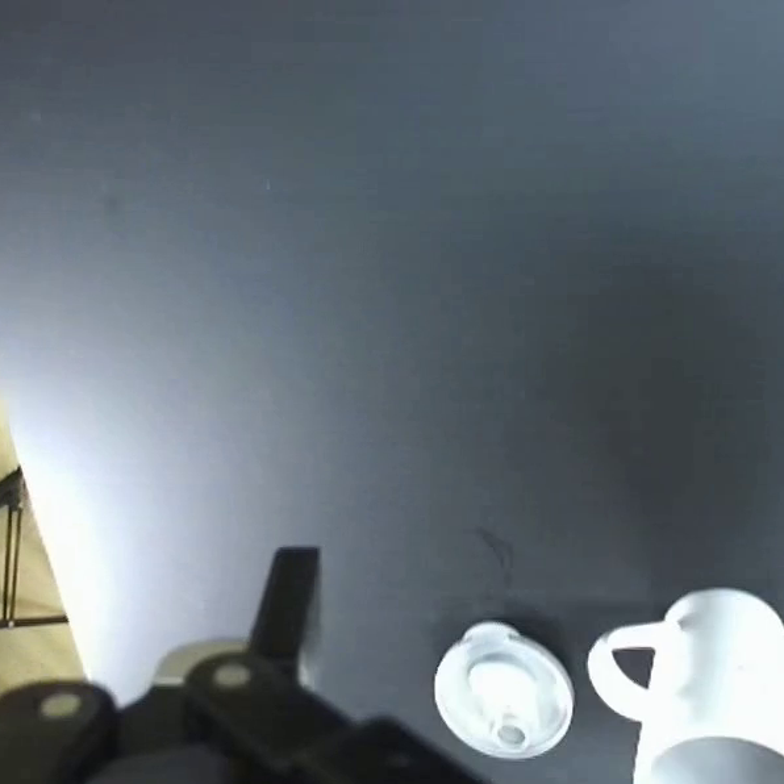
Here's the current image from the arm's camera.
width check, the round lid at [500, 679] vs 20 cm: is it wider -> No
